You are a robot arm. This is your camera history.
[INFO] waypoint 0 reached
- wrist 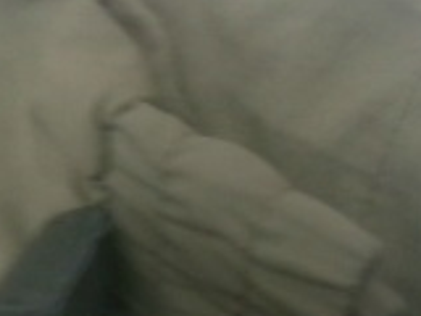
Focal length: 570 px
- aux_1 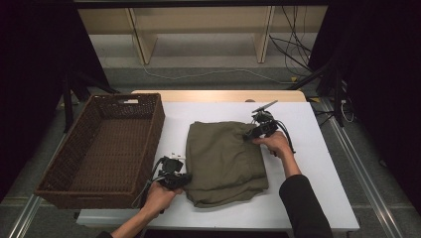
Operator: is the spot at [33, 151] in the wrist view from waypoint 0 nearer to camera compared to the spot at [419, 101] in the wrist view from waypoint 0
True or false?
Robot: False.
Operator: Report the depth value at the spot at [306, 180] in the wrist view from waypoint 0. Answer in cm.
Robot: 9 cm.
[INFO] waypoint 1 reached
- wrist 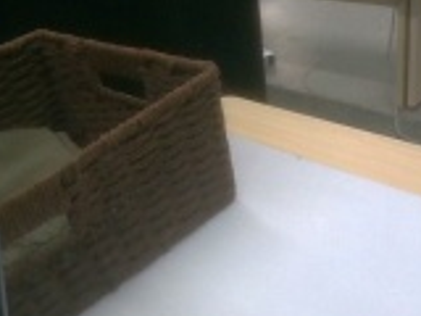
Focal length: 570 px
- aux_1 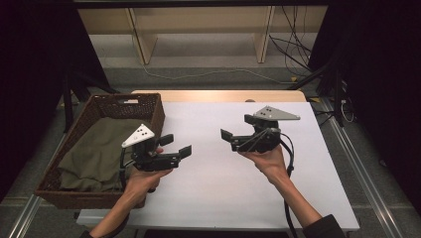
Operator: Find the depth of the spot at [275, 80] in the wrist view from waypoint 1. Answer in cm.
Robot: 229 cm.
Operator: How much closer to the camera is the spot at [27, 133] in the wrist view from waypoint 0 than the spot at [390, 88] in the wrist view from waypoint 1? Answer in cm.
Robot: 195 cm.
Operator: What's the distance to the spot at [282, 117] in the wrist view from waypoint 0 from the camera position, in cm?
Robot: 10 cm.
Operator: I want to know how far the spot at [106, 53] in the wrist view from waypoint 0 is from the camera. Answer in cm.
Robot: 12 cm.
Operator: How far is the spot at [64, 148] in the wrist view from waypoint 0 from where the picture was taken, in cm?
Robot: 11 cm.
